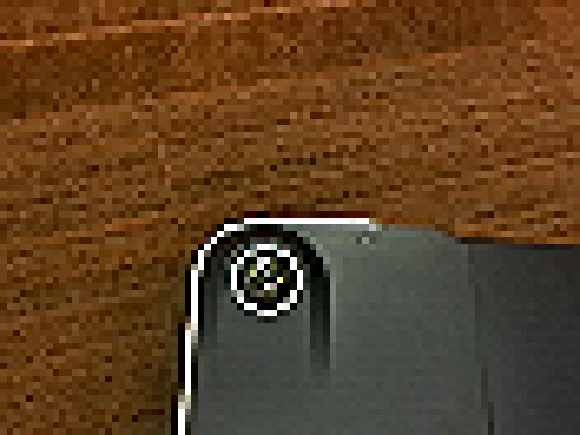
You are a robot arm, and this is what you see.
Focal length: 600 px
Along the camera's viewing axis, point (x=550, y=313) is 0.504 m out.
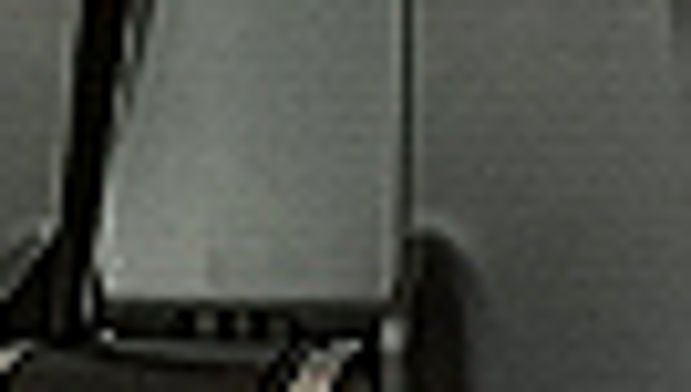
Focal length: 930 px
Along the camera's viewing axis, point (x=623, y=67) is 0.407 m out.
